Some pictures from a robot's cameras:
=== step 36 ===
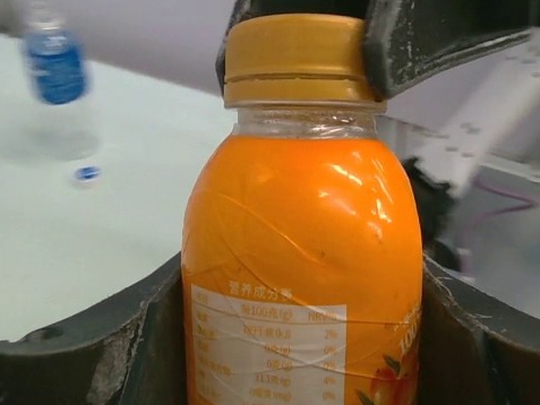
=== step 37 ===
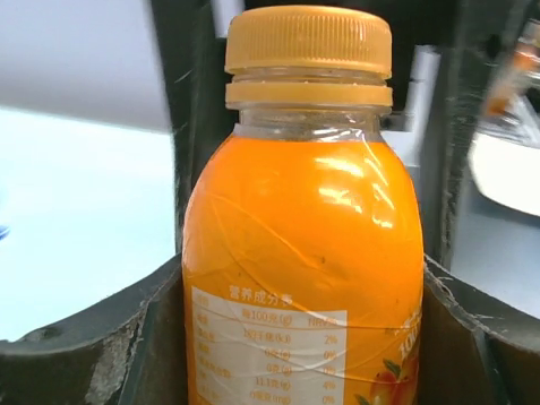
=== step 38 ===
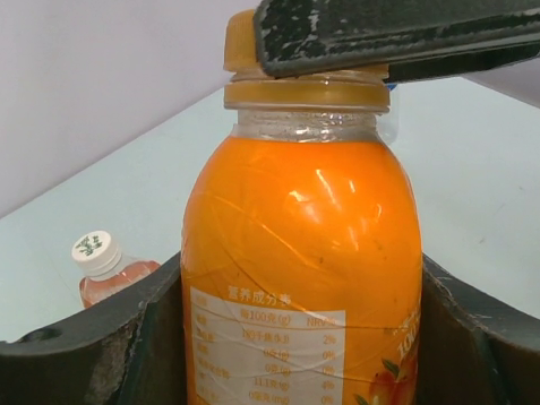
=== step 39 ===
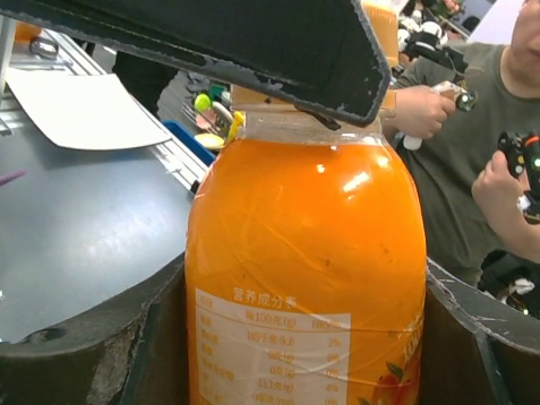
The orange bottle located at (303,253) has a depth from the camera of 9 cm.
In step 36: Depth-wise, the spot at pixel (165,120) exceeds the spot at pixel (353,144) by 62 cm.
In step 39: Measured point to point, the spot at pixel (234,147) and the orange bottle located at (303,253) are 3 cm apart.
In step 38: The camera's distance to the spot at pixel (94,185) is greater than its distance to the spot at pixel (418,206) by 15 cm.
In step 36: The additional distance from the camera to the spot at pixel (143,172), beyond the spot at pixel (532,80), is 21 cm.
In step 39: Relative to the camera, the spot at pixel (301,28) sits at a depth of 8 cm.
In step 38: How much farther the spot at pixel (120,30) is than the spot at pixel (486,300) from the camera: 59 cm.
